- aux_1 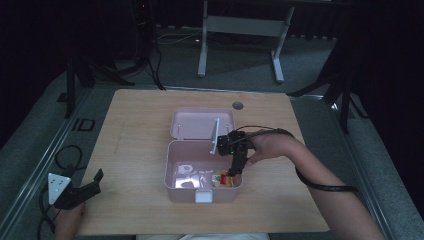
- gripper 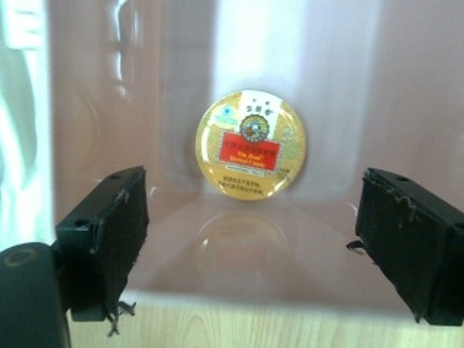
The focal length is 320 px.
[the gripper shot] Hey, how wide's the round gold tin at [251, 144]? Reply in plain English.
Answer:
Edge to edge, the round gold tin at [251, 144] spans 70 millimeters.
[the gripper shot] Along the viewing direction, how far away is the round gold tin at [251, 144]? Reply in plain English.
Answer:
The z-distance from the camera to the round gold tin at [251, 144] is 203 millimeters.
